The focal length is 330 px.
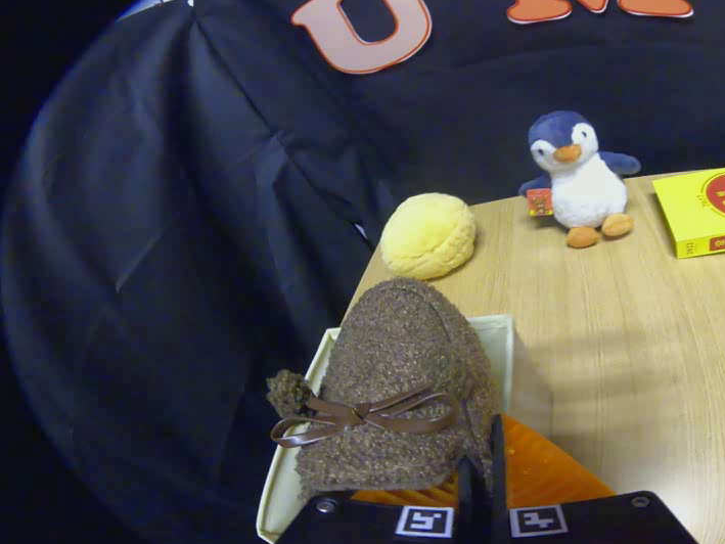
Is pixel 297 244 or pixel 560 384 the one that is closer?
pixel 560 384

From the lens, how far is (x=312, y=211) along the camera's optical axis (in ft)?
3.012

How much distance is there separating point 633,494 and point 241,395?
31.51 inches

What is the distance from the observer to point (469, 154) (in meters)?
0.698

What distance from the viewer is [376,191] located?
3.133ft

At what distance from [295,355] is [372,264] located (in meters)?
0.407

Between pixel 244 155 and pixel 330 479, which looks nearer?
pixel 330 479

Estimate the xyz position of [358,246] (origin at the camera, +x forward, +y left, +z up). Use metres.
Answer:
(1.009, 0.015, 0.085)

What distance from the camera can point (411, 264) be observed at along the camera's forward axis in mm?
517

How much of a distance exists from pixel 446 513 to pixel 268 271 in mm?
873

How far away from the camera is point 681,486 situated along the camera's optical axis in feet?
0.447

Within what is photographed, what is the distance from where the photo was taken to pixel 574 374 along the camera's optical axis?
29.7 cm

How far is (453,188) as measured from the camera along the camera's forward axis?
0.807 metres

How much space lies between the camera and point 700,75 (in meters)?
0.254

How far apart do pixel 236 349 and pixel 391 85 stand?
2.484 ft

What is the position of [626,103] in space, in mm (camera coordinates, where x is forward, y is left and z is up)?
(401, -441, 377)
